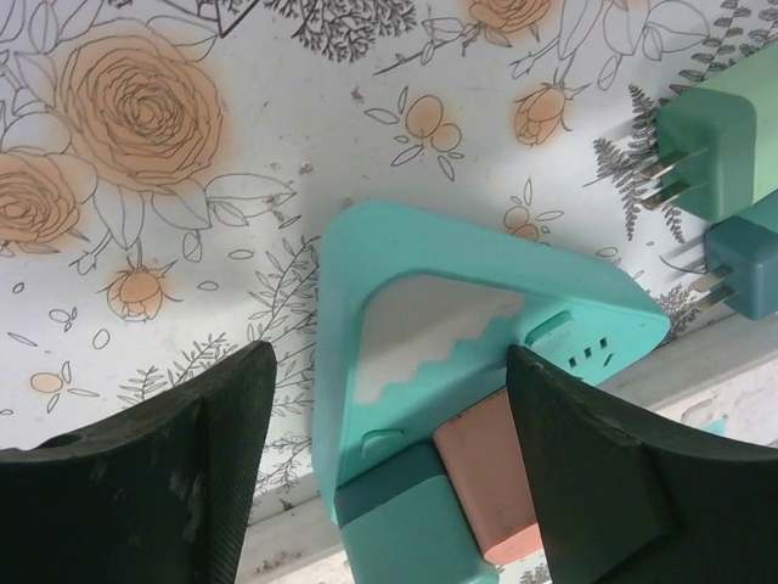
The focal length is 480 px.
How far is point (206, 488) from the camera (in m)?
0.10
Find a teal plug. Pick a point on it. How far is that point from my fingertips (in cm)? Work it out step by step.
Where the fingertips would meet: pixel (388, 353), depth ≈ 14.9 cm
Teal plug: pixel (717, 133), depth ≈ 14.3 cm
Ahead = object depth − fingertip depth = 14.3 − 14.9 = -0.6 cm
Right of the fingertips ≈ 10.0 cm
Down from the fingertips ≈ -6.7 cm
Total distance = √(ahead² + right² + down²) = √((-0.6)² + 10.0² + (-6.7)²) = 12.1 cm
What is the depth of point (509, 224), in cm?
17.2
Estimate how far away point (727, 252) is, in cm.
19.1
